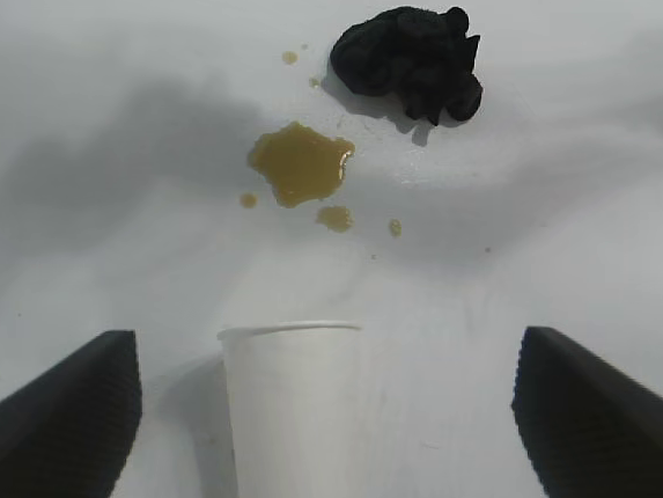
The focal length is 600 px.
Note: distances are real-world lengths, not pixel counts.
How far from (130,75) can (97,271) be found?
0.417 ft

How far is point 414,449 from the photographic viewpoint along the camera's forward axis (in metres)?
0.303

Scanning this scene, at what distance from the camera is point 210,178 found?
34.5cm

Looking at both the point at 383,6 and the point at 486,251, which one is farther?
the point at 383,6

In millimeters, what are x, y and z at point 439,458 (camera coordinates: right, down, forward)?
(54, 104, 304)

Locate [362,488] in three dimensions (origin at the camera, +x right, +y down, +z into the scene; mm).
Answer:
(15, 115, 293)

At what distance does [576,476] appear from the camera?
0.101 m

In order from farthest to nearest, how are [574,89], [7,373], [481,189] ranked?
[574,89], [481,189], [7,373]

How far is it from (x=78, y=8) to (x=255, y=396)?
0.279 meters

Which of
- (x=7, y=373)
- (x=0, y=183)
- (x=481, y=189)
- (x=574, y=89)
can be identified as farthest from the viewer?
(x=574, y=89)

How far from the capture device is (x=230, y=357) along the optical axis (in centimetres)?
26.4

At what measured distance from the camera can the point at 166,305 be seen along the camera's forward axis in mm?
313

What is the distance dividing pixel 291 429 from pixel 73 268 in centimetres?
15.0

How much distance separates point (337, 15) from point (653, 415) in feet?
1.217

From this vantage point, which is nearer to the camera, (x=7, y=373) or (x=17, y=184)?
(x=7, y=373)

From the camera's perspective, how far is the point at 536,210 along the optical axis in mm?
370

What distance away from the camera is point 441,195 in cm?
36.4

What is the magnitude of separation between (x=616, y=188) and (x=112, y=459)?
14.31 inches

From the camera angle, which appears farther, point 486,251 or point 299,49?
point 299,49

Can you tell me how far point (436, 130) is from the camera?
0.382 metres

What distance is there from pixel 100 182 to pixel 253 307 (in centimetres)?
11.2

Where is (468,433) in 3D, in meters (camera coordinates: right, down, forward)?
(0.070, 0.095, 0.310)

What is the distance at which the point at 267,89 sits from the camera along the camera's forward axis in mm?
374
